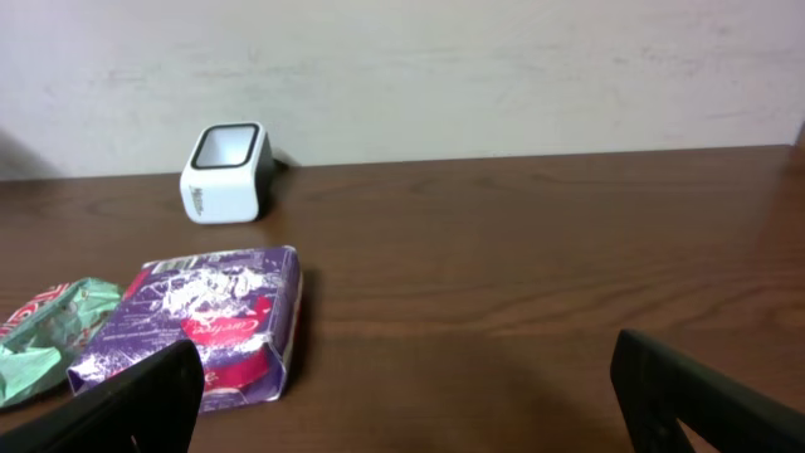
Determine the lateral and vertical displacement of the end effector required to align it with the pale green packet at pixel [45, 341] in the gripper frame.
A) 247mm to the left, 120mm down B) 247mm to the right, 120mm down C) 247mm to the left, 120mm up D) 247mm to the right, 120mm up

A

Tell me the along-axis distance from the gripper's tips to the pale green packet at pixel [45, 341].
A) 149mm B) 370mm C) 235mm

A

